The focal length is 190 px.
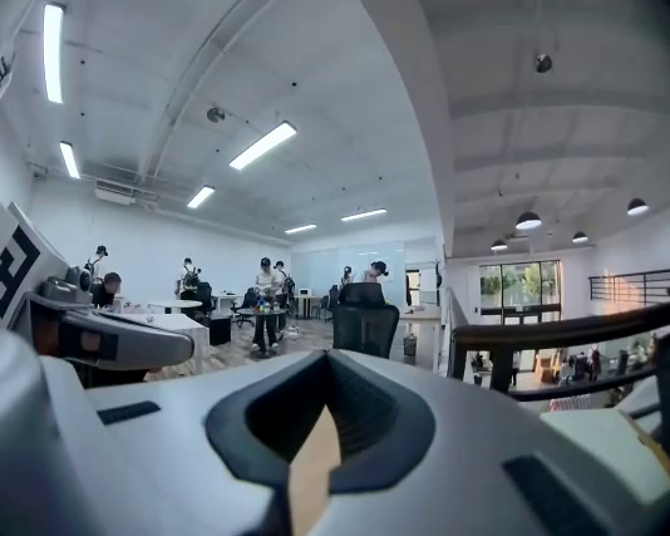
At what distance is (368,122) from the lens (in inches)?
100.35

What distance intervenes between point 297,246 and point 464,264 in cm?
607.1

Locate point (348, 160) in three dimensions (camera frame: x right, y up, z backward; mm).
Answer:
(282, 2211, -3537)

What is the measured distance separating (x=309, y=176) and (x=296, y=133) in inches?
52.54

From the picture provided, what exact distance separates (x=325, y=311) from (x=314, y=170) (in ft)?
13.480

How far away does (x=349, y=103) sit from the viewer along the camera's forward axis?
217.5 cm

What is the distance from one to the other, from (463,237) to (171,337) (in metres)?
7.381

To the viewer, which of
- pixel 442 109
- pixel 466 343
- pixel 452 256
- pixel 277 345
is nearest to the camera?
pixel 466 343

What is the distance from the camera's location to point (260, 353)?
9.238 ft

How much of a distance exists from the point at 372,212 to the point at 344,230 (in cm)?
158.2

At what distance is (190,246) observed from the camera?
4342mm

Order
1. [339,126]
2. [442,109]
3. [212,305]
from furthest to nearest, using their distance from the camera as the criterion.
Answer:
[212,305] > [339,126] > [442,109]

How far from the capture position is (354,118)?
97.24 inches

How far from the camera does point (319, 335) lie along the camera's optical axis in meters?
4.104

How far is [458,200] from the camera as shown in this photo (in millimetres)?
4360

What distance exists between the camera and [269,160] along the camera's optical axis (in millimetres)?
3361

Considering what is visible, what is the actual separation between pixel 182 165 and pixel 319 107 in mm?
3108

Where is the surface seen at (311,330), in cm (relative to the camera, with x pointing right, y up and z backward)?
(-56.5, -155.5, -453.9)

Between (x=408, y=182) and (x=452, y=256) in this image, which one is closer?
(x=408, y=182)

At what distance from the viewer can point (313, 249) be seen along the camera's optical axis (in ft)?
20.473

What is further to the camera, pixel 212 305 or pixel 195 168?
pixel 212 305

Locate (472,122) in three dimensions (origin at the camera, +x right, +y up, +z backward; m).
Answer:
(2.236, 2.303, -2.166)

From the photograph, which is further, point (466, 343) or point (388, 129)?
point (388, 129)
